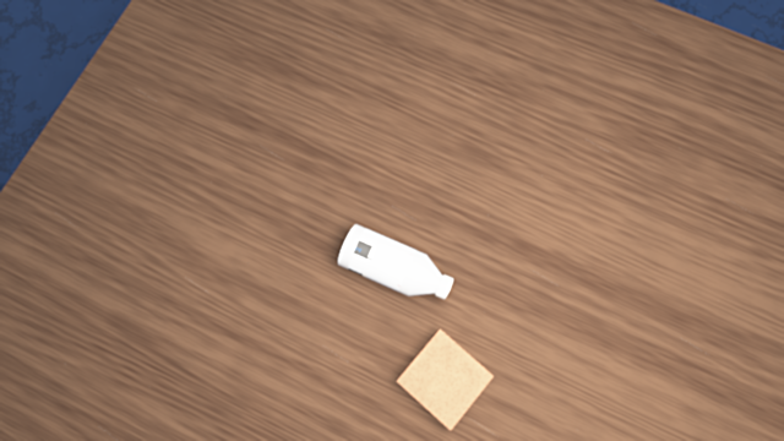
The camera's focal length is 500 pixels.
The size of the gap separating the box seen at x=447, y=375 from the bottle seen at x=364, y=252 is 0.038 meters.
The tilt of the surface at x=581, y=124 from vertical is 90 deg.
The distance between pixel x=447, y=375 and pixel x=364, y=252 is 0.186 meters.
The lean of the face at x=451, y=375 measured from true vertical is 90 deg.
